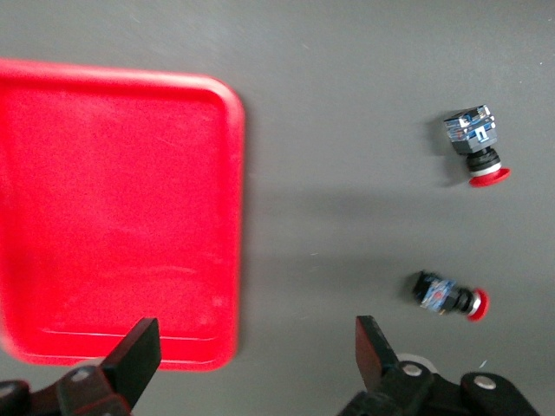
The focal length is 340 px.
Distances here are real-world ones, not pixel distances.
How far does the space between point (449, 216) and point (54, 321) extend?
48.9cm

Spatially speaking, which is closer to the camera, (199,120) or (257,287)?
(199,120)

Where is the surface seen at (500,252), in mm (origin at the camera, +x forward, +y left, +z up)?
(396, -262, -49)

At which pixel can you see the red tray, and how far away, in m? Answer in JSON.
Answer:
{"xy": [112, 216], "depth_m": 0.375}

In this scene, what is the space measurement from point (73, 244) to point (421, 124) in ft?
1.346

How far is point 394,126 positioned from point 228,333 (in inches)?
11.97

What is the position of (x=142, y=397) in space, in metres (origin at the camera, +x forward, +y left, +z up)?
(0.439, 0.181, -0.245)

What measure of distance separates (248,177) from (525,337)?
406 mm

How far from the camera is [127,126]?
35.0 centimetres

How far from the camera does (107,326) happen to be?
41.1 centimetres

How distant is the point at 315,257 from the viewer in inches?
15.46

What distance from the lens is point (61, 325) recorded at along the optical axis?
1.343 ft

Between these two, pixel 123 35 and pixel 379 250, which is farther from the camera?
pixel 379 250

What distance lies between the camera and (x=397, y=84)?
0.344 meters

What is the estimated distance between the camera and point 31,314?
400 millimetres

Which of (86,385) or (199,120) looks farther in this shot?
(199,120)

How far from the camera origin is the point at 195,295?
0.402 metres

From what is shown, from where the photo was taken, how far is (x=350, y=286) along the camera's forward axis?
0.404m
